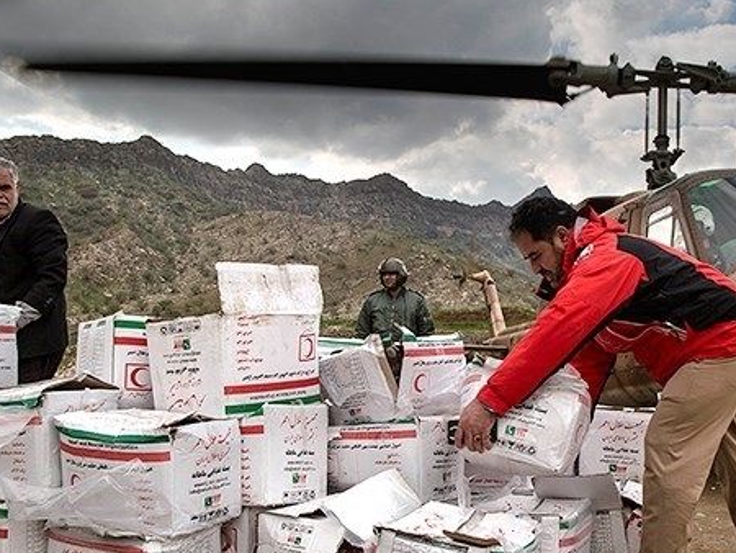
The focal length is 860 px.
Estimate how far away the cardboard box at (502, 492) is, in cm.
397.8
